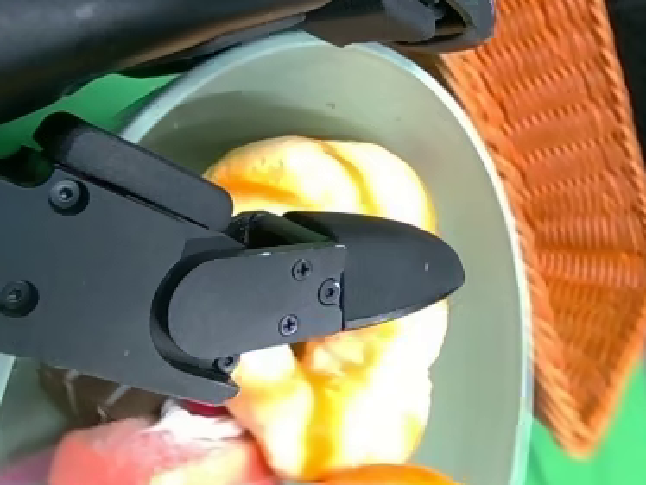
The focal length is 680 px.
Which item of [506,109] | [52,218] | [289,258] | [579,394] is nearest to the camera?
[52,218]

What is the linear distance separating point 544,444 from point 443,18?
0.377 metres

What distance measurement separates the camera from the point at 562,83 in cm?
40.2

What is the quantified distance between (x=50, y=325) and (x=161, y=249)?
0.74 inches

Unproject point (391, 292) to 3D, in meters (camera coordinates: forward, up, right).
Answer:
(0.139, -0.010, 0.014)

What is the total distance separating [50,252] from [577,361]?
12.96 inches

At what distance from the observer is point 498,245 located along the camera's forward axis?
0.817 feet

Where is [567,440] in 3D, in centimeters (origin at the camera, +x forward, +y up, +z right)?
(29.4, -8.5, 10.6)

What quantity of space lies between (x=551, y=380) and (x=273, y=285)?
20.5 centimetres

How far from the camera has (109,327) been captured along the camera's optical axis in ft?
0.333

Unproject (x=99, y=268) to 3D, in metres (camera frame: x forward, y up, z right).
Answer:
(0.100, -0.004, -0.032)

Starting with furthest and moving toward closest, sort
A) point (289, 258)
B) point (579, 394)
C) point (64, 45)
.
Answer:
point (579, 394), point (289, 258), point (64, 45)

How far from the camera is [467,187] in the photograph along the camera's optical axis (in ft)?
0.805

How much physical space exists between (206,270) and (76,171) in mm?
24

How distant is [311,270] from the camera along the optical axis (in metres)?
0.122

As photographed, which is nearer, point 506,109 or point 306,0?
point 306,0

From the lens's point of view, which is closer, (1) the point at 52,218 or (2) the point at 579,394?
(1) the point at 52,218

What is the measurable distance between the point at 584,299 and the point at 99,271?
36.9cm

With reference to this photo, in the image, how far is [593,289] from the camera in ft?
1.370

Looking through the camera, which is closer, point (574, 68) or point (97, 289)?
point (97, 289)

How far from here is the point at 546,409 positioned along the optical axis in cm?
29.2

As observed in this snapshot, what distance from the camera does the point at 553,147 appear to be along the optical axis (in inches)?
16.52

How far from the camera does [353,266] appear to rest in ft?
0.430
